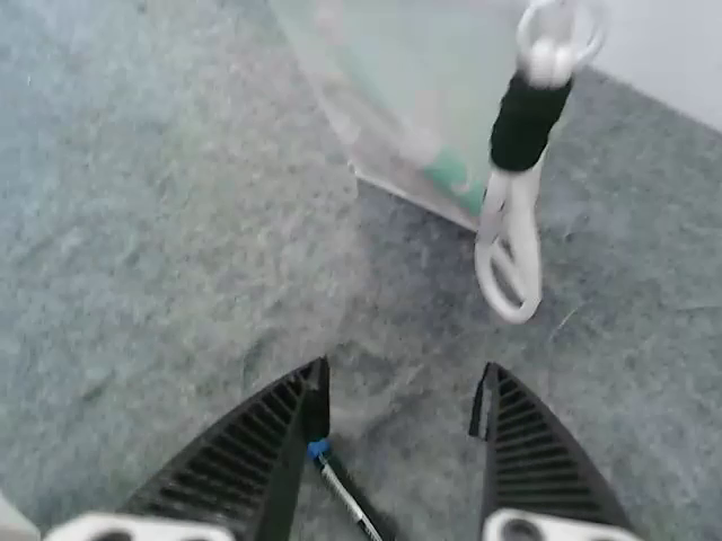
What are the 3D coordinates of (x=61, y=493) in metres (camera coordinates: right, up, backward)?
(-0.146, -0.105, -0.239)

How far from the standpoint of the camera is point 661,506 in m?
0.234

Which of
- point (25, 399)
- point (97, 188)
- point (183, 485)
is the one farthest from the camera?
point (97, 188)

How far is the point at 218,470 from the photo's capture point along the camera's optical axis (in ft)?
0.288

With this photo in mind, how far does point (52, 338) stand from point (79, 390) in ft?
0.121

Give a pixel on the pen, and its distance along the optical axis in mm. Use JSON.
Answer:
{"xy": [339, 484], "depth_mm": 240}

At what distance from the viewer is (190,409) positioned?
0.260m

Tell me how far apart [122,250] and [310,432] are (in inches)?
9.33

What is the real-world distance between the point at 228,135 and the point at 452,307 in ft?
0.643

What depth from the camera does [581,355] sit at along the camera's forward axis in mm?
272

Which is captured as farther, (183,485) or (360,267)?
(360,267)

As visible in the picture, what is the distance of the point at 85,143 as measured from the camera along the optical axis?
0.347 m

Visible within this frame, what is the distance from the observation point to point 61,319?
28.4 centimetres

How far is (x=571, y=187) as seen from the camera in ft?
1.079

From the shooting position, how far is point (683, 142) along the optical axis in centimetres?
35.2

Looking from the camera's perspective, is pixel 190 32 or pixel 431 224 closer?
pixel 431 224

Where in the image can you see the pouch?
(406,90)

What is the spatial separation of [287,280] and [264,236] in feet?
0.114

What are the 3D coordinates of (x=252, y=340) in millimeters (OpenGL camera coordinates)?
(-65, -38, -278)
